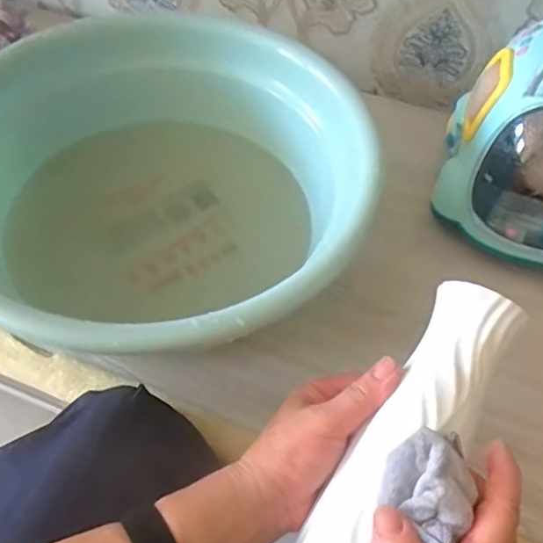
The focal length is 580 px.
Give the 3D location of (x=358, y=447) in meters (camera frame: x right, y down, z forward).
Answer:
(0.052, 0.106, 0.352)

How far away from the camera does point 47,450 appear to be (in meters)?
0.367

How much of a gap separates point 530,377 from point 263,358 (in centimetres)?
22.8

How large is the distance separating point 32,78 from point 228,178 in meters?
0.203

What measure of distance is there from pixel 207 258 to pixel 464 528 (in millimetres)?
321

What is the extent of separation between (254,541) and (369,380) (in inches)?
4.73

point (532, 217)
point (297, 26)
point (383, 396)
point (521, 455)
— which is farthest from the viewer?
point (297, 26)

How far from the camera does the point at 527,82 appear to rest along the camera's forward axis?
50.0 cm

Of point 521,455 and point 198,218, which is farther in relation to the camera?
point 198,218

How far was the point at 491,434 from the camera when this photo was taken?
1.557ft

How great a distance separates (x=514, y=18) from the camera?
0.639 metres

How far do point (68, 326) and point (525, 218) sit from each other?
1.334 ft

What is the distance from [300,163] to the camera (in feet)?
1.835

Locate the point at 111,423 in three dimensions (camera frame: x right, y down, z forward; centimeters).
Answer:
(-10.8, 10.2, 38.0)

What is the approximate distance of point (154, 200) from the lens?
0.573 metres

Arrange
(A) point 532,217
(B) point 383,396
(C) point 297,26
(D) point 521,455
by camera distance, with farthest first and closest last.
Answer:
1. (C) point 297,26
2. (A) point 532,217
3. (D) point 521,455
4. (B) point 383,396

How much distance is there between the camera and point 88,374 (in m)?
0.478

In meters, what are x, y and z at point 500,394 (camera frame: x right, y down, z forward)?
(0.189, 0.103, 0.497)

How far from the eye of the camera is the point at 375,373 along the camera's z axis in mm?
370

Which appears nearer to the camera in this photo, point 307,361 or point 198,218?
point 307,361

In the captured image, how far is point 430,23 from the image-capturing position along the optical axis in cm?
67.6

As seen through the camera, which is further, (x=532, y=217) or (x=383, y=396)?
(x=532, y=217)

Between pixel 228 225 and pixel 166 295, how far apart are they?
4.07 inches
